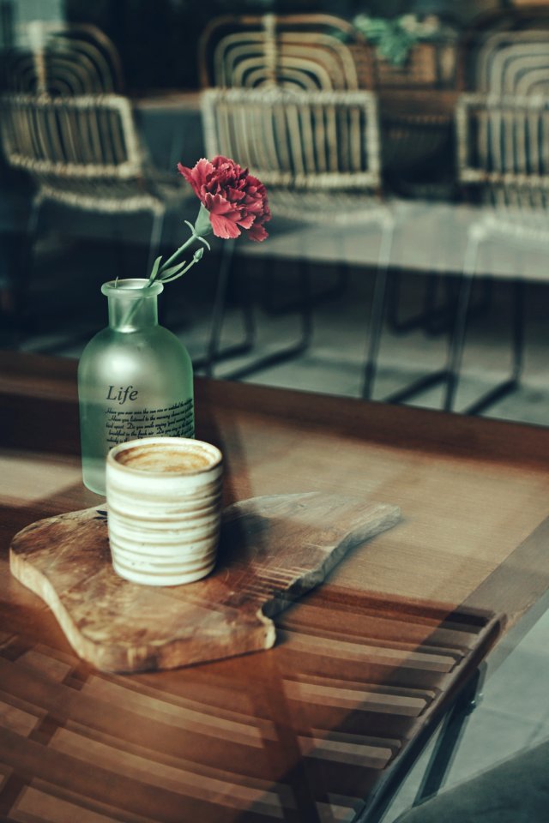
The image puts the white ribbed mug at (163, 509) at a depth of 102.1 centimetres.
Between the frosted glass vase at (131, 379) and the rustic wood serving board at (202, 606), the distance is 21.9 centimetres.
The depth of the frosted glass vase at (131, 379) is 116.8 centimetres.
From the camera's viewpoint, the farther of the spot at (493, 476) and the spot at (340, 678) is the spot at (493, 476).
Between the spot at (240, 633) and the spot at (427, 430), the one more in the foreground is the spot at (240, 633).
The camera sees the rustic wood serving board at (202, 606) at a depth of 102.3 centimetres.
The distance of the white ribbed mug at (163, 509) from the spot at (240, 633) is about 9.5 centimetres.
